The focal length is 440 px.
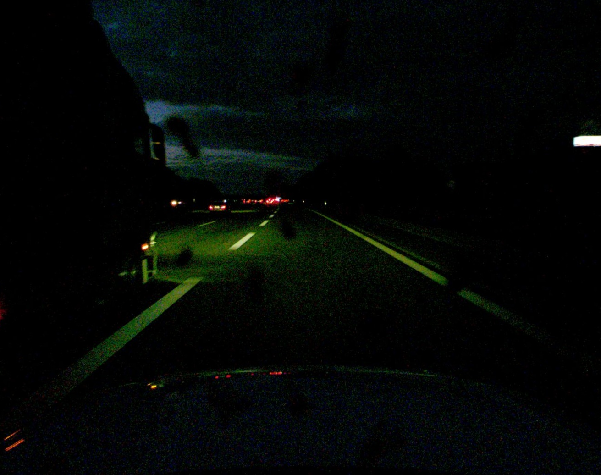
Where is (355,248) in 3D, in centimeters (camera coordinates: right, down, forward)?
(169, 32, 1372)

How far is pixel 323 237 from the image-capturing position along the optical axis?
1756 cm

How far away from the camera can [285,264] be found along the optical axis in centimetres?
1053

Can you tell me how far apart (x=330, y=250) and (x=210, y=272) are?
186 inches

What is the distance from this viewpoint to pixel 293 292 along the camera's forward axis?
732cm

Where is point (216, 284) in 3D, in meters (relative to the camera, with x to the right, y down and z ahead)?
(-1.54, 0.83, 8.21)

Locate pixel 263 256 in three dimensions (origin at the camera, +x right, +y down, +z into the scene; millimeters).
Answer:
(-1006, 491, 12122)

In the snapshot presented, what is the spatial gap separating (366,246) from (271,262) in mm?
4354

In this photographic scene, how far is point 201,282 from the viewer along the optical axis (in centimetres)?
839

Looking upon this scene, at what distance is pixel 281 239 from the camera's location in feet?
56.1

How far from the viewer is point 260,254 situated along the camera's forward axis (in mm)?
12540

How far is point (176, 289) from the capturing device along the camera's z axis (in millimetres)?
7657

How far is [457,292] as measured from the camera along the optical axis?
285 inches

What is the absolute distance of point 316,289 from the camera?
7574 millimetres
